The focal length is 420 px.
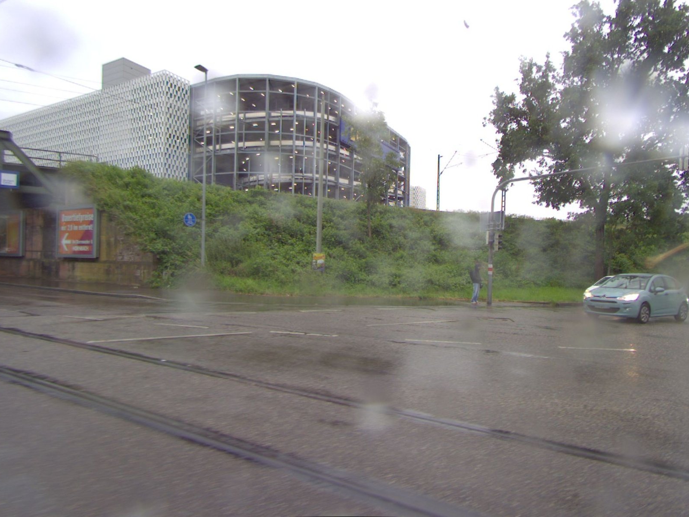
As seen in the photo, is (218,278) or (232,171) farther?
(232,171)

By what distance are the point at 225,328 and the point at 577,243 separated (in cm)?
3848

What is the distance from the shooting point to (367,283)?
68.3 feet

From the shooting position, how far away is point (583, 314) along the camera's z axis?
44.7ft

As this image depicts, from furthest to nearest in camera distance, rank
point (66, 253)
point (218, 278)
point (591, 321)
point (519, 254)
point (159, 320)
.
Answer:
point (519, 254)
point (66, 253)
point (218, 278)
point (591, 321)
point (159, 320)

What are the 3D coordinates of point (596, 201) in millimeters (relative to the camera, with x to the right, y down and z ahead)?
(16293, -3542, 27262)

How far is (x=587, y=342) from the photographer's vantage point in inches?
331

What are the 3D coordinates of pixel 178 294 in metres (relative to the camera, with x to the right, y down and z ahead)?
(-7.92, 1.63, 20.36)

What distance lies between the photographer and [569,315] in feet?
42.4

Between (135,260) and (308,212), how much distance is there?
11533 millimetres

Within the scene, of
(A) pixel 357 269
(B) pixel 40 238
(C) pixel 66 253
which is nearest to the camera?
(A) pixel 357 269

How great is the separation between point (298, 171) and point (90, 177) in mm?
43633

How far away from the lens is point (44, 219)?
26.1 m

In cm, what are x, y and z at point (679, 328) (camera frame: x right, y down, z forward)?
(845, 170, 1058)

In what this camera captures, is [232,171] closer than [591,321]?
No

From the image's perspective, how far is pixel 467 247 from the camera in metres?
30.2

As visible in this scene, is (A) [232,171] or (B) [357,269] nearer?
(B) [357,269]

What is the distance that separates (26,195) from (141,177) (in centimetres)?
1080

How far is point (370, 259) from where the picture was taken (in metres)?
23.0

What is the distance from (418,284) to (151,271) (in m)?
13.4

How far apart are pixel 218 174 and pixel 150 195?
5337cm

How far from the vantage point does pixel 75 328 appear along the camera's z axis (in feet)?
28.3

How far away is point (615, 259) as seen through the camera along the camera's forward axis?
37878mm
